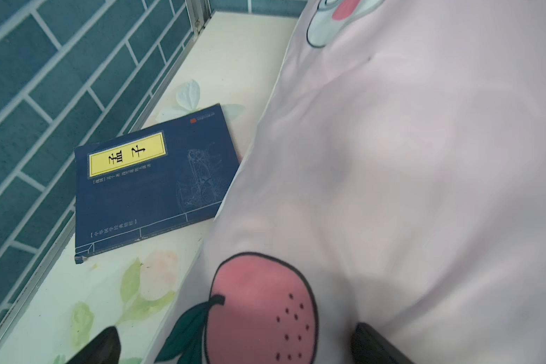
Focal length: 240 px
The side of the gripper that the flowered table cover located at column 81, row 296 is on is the left.
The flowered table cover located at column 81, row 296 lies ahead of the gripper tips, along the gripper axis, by 4 in.
